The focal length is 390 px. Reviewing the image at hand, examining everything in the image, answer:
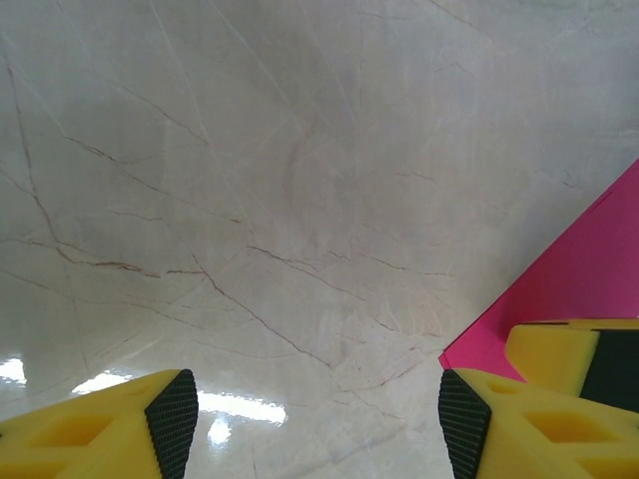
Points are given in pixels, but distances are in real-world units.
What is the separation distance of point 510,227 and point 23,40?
17.8 centimetres

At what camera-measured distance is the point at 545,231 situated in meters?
0.185

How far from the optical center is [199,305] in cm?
11.4

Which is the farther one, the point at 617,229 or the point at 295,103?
the point at 617,229

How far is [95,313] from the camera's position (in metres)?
0.102

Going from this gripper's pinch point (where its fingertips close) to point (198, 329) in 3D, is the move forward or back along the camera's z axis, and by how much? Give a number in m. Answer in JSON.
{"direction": "forward", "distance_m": 0.023}

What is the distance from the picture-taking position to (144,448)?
67mm

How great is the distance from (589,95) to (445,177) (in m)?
0.094

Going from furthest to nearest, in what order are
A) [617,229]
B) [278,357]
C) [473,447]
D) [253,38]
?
[617,229]
[278,357]
[253,38]
[473,447]

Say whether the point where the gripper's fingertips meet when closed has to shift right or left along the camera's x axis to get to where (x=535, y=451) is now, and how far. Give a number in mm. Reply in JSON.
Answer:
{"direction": "right", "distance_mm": 32}

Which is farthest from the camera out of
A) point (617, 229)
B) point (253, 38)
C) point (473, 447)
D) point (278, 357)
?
point (617, 229)

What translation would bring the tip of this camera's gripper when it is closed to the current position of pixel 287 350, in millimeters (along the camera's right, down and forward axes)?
(-10, 2, 39)

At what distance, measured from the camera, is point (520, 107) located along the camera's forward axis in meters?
0.159

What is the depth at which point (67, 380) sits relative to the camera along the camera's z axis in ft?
0.334

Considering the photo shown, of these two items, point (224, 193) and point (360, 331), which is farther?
point (360, 331)

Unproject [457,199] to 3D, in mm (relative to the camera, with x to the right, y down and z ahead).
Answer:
(56, -16, 153)

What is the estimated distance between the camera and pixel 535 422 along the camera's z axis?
0.228 ft

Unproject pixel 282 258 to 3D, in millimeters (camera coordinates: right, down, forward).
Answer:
(-10, 6, 123)

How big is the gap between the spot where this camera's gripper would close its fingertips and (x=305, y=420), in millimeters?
57

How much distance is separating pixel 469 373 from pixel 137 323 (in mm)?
85

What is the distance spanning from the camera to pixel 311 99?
0.384 ft

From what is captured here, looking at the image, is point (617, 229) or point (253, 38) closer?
point (253, 38)

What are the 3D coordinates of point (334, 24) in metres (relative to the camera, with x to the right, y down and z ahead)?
(0.006, -0.064, 0.116)

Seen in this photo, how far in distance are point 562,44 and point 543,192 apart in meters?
0.062

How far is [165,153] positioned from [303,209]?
43 millimetres

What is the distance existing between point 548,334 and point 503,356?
0.142ft

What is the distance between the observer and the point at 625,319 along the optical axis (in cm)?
17.4
